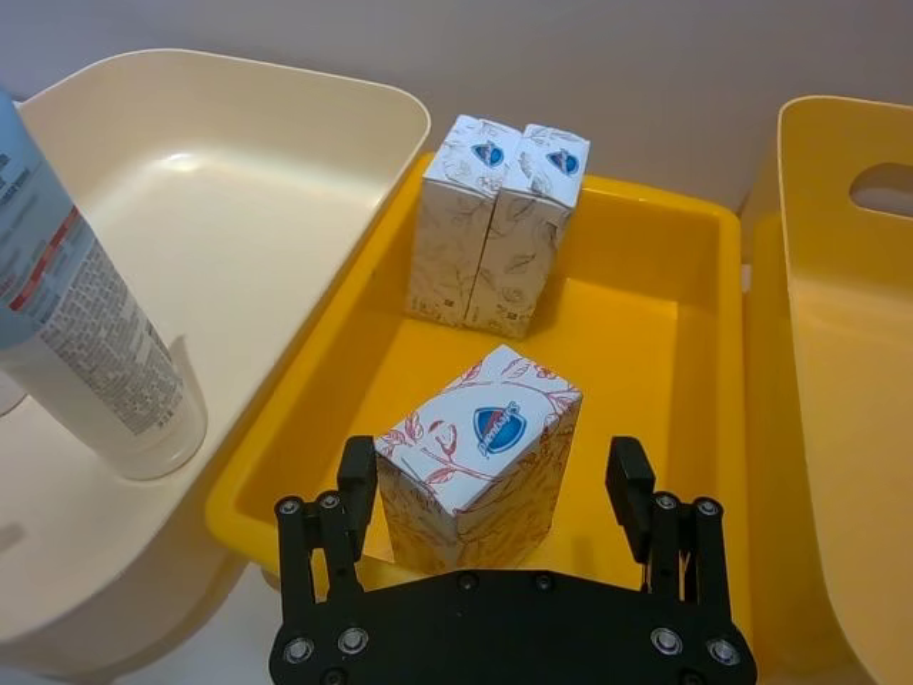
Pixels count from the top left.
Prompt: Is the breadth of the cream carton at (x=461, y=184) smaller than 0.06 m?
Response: yes

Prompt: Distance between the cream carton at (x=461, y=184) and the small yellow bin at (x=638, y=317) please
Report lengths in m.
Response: 0.150 m

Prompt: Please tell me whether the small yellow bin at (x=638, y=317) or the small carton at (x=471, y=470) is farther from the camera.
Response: The small yellow bin is further away.

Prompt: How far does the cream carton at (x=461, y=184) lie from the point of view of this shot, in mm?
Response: It's 254 mm away.

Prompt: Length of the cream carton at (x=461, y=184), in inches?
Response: Estimated 4.4 in.

